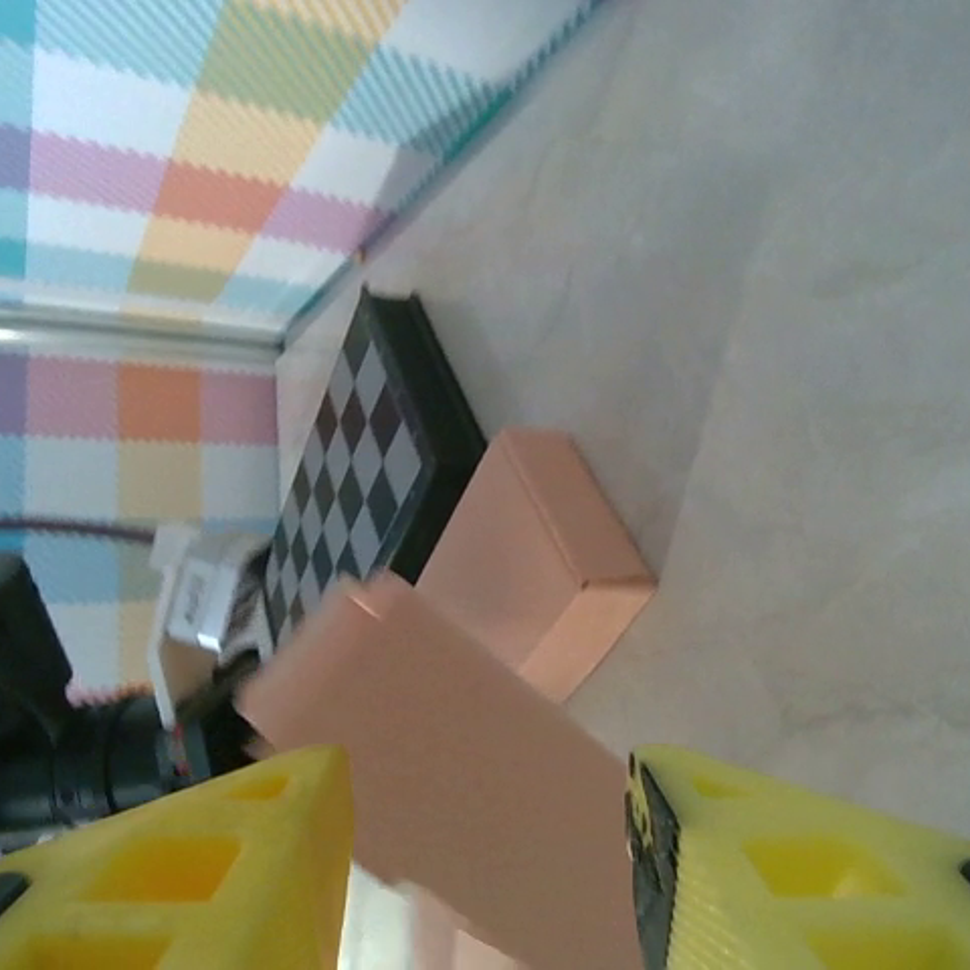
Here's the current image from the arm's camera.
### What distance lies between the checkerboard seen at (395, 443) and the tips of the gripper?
17.2 inches.

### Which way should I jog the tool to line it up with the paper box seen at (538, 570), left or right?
Right.

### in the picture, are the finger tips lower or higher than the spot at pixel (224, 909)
Higher.

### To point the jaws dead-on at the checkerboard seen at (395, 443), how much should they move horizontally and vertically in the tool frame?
Left: 2.2 inches; down: 5.2 inches.

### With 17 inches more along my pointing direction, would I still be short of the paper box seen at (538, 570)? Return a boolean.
False

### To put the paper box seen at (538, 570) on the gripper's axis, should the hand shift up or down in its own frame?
Down.

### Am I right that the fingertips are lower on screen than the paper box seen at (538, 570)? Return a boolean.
True.

